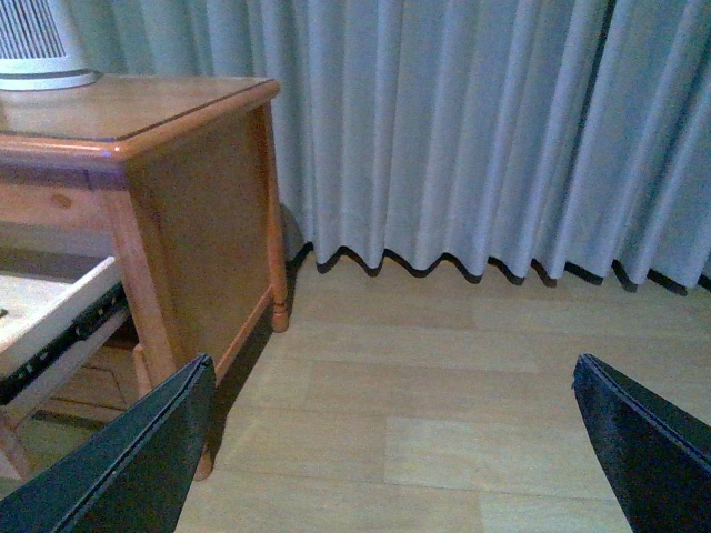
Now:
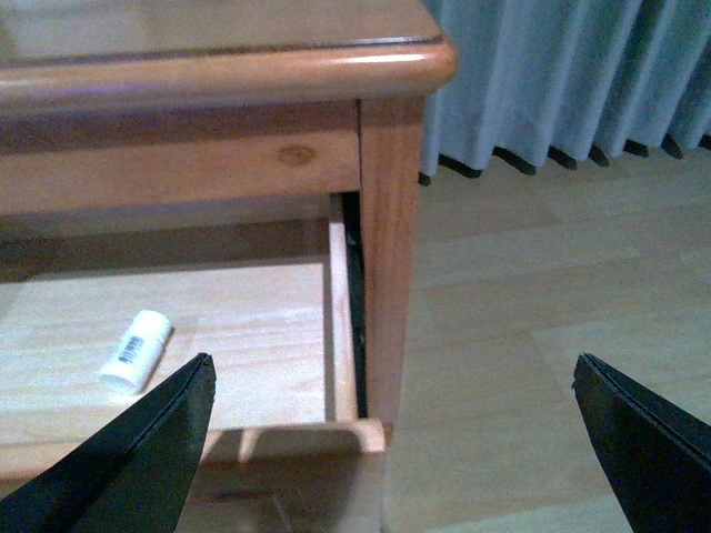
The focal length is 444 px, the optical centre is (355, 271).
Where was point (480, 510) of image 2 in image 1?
out of view
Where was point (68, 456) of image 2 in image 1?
on the gripper
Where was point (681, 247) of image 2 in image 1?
out of view
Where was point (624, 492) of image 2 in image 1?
on the gripper
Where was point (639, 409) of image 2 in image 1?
on the gripper
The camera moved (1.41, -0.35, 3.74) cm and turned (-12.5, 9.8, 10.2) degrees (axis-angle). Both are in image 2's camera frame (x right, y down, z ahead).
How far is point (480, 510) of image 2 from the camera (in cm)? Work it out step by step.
Same point in image 1: out of view, so can't triangulate
Depth by eye: about 55.5 cm
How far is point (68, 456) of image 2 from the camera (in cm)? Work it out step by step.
Same point in image 1: it moves with the camera, so can't triangulate
Depth by eye: about 6.9 cm
